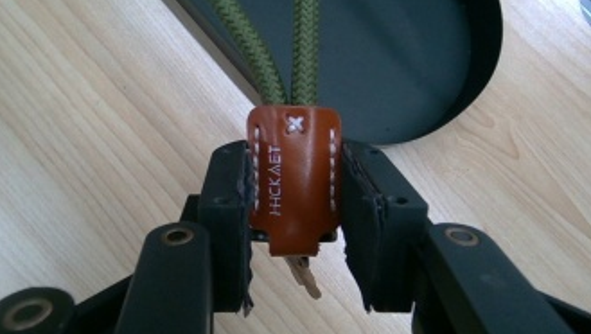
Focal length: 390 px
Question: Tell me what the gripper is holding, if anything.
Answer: The gripper is holding a brown leather piece with white stitching, attached to a green braided cord.

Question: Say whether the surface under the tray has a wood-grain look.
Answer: Yes, the surface has a light wood-grain look.

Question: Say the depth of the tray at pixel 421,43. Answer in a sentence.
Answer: Along the camera's viewing axis, the tray at pixel 421,43 is 257 mm out.

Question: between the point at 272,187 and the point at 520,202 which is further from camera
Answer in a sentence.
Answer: As for the point at 272,187 and the point at 520,202, the farther away is the point at 520,202.

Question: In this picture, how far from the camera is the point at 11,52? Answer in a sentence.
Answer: The distance between the lens and the point at 11,52 is 223 mm.

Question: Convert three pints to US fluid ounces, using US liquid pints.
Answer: 48 fluid ounces

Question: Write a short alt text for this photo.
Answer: A black gripper grasps a stitched brown leather tab on a green cord, with a dark tray on a wood-grain surface behind it.

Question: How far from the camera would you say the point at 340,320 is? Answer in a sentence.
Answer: The scene depth at the point at 340,320 is 234 mm.

